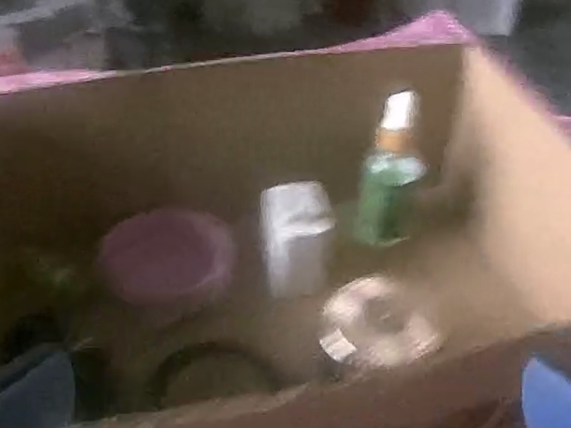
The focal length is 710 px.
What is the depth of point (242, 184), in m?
0.416
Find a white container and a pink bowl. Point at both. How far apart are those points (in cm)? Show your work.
White container: at (295, 234), depth ≈ 35.6 cm
Pink bowl: at (165, 253), depth ≈ 37.9 cm
Difference across the image ≈ 7.2 cm
Depth difference = 37.9 − 35.6 = 2.3 cm
Distance = √(difference across the image² + depth difference²) = √(7.2² + 2.3²) = 7.6 cm
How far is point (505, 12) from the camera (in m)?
1.692
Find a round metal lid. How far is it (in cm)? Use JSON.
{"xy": [379, 317], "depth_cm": 31.8}
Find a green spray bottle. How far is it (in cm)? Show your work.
Pixel: (391, 172)
Edges: (366, 245), (419, 98)
Apparent size = √((419 − 366)² + (245 − 98)²) = 156 px
Real size ≈ 9.4 cm
Depth = focal length × real size / apparent size = 710 × 9.4 / 156 = 42.8 cm
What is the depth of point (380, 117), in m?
0.419
